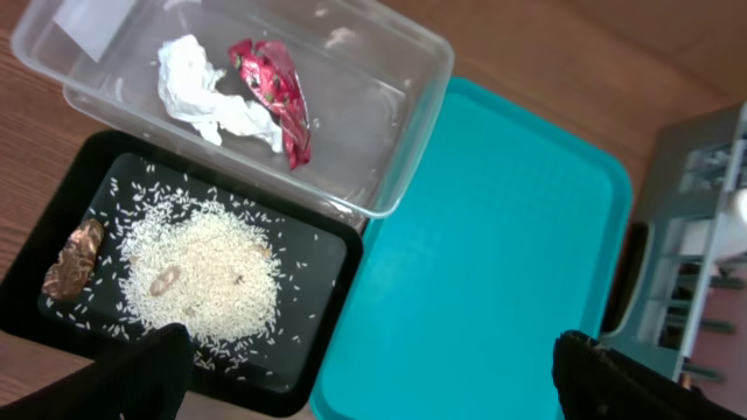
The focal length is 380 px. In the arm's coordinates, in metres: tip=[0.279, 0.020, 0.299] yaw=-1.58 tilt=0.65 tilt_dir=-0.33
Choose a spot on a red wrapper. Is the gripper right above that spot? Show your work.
Red wrapper: pixel (260, 58)
Spot straight below the gripper: (302, 288)
Gap right in the picture ≈ -0.053 m
Gap up in the picture ≈ 0.224 m
Picture right, in the arm's axes = (cos(yaw), sin(yaw)) = (cos(-1.58), sin(-1.58)) = (-0.009, -1.000)
Picture up, in the arm's axes = (-sin(yaw), cos(yaw)) = (1.000, -0.009)
Move = gap right × picture right + gap up × picture up = -0.053 × (-0.009, -1.000) + 0.224 × (1.000, -0.009) = (0.224, 0.051) m
Goal = tip + move = (0.279, 0.020) + (0.224, 0.051) = (0.503, 0.071) m
Distance to move = √(0.224² + 0.051²) = 0.230 m
Lined up (within 0.02 m)? 0.230 ≥ 0.02, so no
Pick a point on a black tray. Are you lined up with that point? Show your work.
Black tray: pixel (325, 239)
Spot straight below the gripper: (302, 288)
Gap right in the picture ≈ 0.022 m
Gap up in the picture ≈ 0.051 m
Picture right, in the arm's axes = (cos(yaw), sin(yaw)) = (cos(-1.58), sin(-1.58)) = (-0.009, -1.000)
Picture up, in the arm's axes = (-sin(yaw), cos(yaw)) = (1.000, -0.009)
Move = gap right × picture right + gap up × picture up = 0.022 × (-0.009, -1.000) + 0.051 × (1.000, -0.009) = (0.051, -0.022) m
Goal = tip + move = (0.279, 0.020) + (0.051, -0.022) = (0.330, -0.002) m
Distance to move = √(0.051² + (-0.022)²) = 0.056 m
Lined up (within 0.02 m)? 0.056 ≥ 0.02, so no
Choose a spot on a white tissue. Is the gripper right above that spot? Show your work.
White tissue: pixel (199, 105)
Spot straight below the gripper: (302, 288)
Gap right in the picture ≈ -0.105 m
Gap up in the picture ≈ 0.167 m
Picture right, in the arm's axes = (cos(yaw), sin(yaw)) = (cos(-1.58), sin(-1.58)) = (-0.009, -1.000)
Picture up, in the arm's axes = (-sin(yaw), cos(yaw)) = (1.000, -0.009)
Move = gap right × picture right + gap up × picture up = -0.105 × (-0.009, -1.000) + 0.167 × (1.000, -0.009) = (0.168, 0.103) m
Goal = tip + move = (0.279, 0.020) + (0.168, 0.103) = (0.447, 0.123) m
Distance to move = √(0.168² + 0.103²) = 0.197 m
Lined up (within 0.02 m)? 0.197 ≥ 0.02, so no
